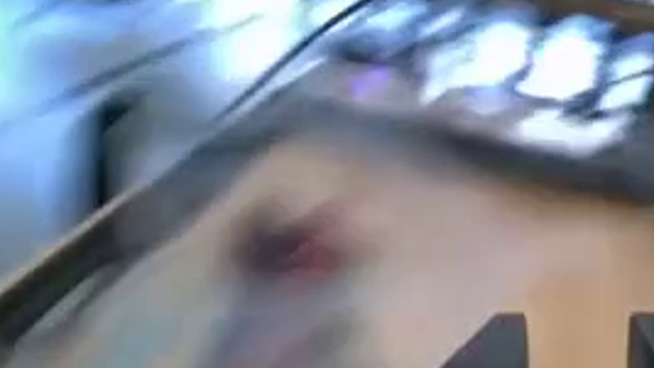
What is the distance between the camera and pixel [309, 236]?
Around 0.46 metres
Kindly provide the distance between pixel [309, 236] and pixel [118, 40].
Around 3.68 metres
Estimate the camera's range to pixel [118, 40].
Around 3.96 metres
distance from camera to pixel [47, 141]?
Around 2.89 metres
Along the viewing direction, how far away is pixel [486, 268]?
Around 0.50 metres
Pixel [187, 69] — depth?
Around 3.74 metres
